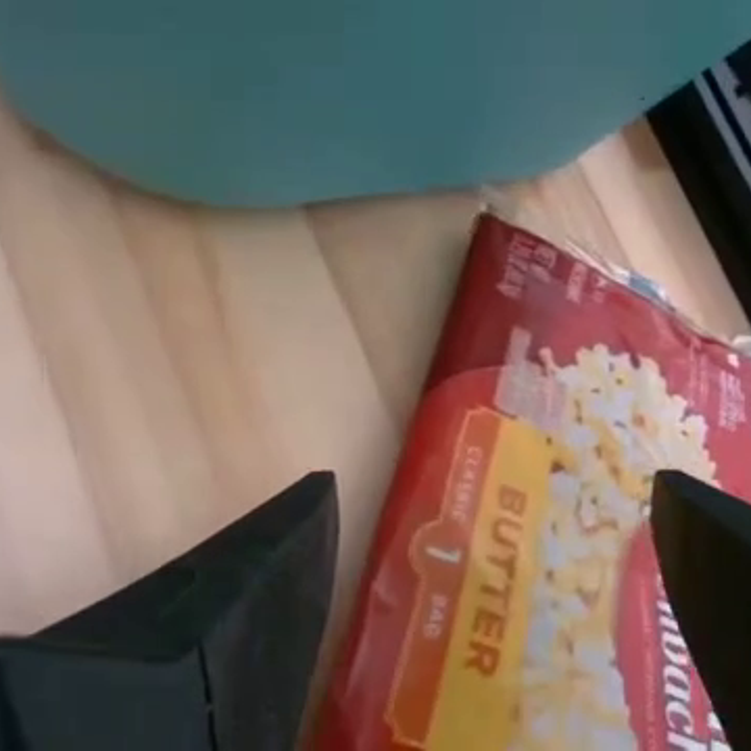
The alignment correction needed for the red popcorn bag @ (516,649) in the end effector's frame is 3 millimeters right and 33 millimeters down.
